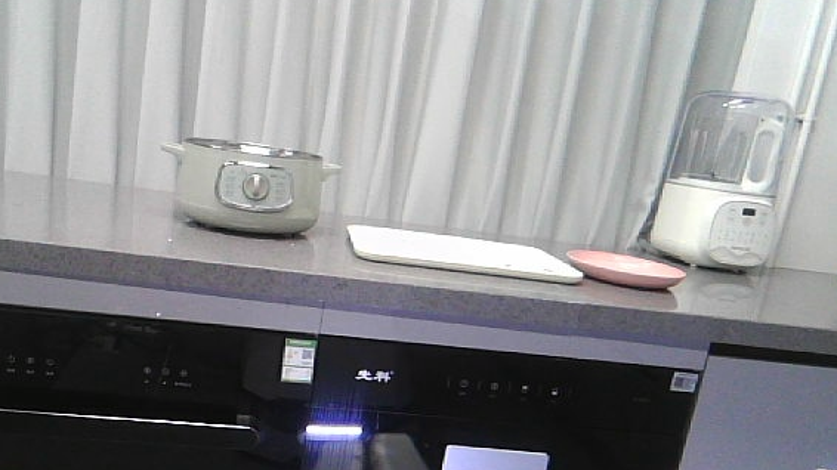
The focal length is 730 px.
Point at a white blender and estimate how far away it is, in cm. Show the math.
Location: (714, 219)
Endpoints: (709, 265), (735, 94)
Span in pixels = sqrt((735 - 709)**2 + (265 - 94)**2) = 173 px
Actual span ~ 35.4 cm
Depth = focal length * actual span / span in pixels = 730 * 35.4 / 173 = 149.4 cm
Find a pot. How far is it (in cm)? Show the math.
Location: (235, 185)
Endpoints: (178, 177), (320, 197)
Span in pixels = sqrt((320 - 178)**2 + (197 - 177)**2) = 143 px
Actual span ~ 23.2 cm
Depth = focal length * actual span / span in pixels = 730 * 23.2 / 143 = 118.4 cm
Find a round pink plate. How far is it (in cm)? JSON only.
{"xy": [617, 268], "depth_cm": 131.6}
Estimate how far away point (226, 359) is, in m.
1.02
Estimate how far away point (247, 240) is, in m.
1.14
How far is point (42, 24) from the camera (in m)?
1.47
